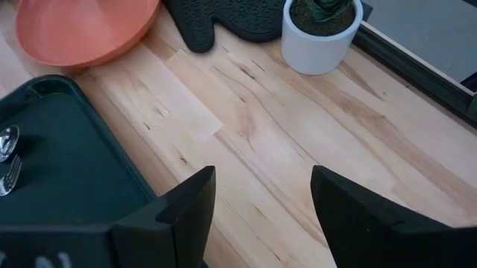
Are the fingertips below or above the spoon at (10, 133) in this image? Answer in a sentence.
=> The fingertips appear below the spoon at (10, 133) in the image.
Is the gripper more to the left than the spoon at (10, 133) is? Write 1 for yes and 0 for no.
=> 0
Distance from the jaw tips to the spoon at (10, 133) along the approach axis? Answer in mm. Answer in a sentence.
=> Ignoring sideways offset, the spoon at (10, 133) is ahead of the fingertips along the approach axis by 229 mm.
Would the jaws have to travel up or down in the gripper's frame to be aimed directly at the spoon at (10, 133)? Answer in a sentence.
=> To aim directly at the spoon at (10, 133), the end effector must shift, in its own frame, down.
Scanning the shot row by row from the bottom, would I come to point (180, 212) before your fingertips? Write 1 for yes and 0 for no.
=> 1.
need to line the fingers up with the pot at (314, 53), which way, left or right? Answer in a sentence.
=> Measured against the claw, the pot at (314, 53) lies right.
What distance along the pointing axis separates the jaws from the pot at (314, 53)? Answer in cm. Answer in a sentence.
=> Projected onto the approach axis, the distance from the fingertips to the pot at (314, 53) comes to 23 cm.
